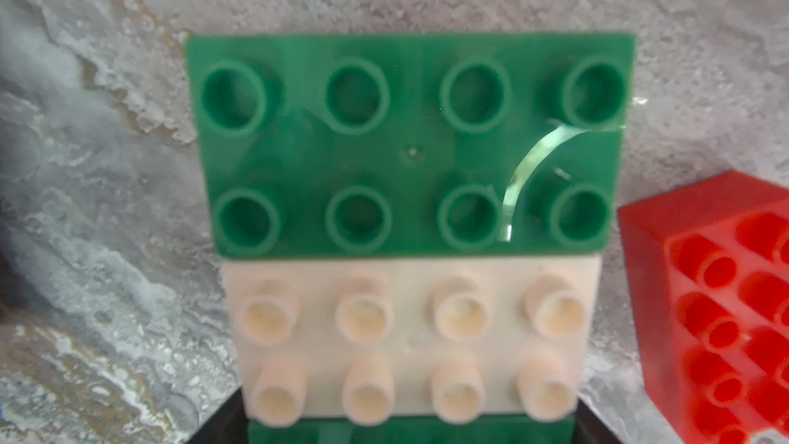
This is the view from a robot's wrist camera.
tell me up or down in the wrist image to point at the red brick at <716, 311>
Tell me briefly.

Up, in the image.

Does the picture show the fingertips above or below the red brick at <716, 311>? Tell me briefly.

The fingertips appear below the red brick at <716, 311> in the picture.

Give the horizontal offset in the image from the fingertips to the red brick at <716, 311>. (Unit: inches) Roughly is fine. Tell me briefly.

3 in to the right, approximately.

